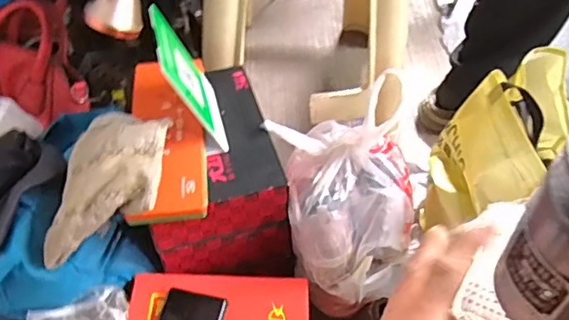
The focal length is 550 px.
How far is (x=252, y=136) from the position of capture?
686mm

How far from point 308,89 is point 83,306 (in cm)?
58.9

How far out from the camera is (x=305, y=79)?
1073 millimetres

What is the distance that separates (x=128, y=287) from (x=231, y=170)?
0.638ft

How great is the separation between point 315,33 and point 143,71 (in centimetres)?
50.1

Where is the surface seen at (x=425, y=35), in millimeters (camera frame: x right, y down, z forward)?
(288, -254, 1132)

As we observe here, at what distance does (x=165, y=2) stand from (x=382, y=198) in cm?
42.4

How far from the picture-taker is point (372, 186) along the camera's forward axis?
66.8cm

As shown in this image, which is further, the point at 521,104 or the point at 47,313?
the point at 521,104

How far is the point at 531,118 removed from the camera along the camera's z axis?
2.247ft

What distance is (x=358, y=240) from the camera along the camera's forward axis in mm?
677

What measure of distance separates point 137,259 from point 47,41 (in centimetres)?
35.8

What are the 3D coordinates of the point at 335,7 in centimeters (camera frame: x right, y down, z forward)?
(10.4, -31.4, 114.4)

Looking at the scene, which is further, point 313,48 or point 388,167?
point 313,48

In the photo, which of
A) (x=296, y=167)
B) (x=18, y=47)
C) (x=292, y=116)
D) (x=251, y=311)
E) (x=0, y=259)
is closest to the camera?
(x=0, y=259)

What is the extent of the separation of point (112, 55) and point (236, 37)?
12.48 inches

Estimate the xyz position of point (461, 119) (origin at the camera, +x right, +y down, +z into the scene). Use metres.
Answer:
(0.238, -0.055, 0.748)

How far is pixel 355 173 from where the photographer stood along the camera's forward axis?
698 mm

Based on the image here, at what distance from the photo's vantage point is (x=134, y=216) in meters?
0.583

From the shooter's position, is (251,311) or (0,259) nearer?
(0,259)

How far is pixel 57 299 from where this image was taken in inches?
24.16

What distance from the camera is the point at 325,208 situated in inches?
25.58

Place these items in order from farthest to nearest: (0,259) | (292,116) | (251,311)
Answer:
(292,116)
(251,311)
(0,259)
